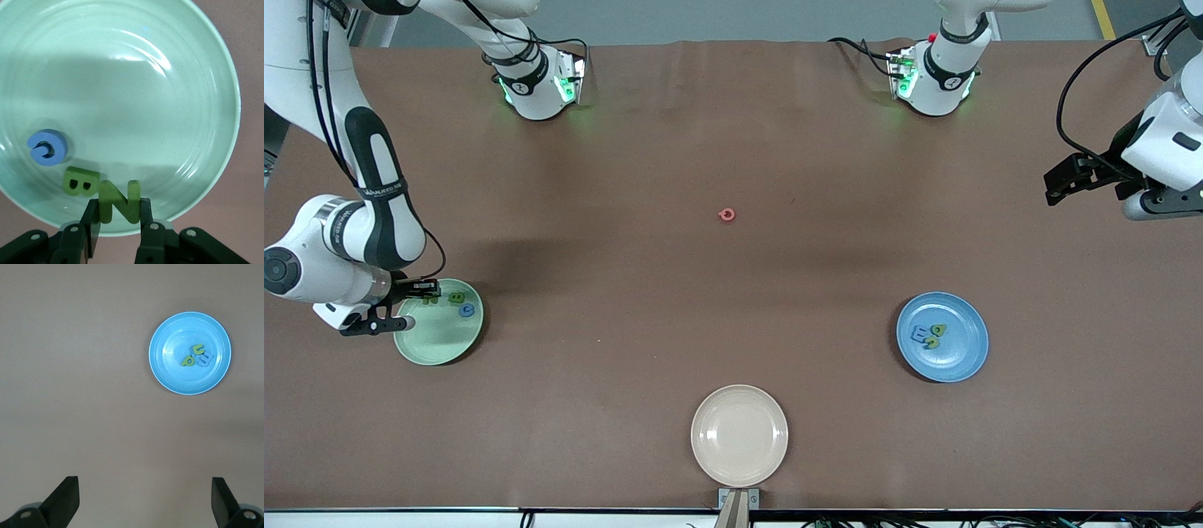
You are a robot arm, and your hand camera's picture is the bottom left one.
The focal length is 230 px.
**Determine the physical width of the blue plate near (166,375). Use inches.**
7.9 in

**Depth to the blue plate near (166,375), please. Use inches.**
22.8 in

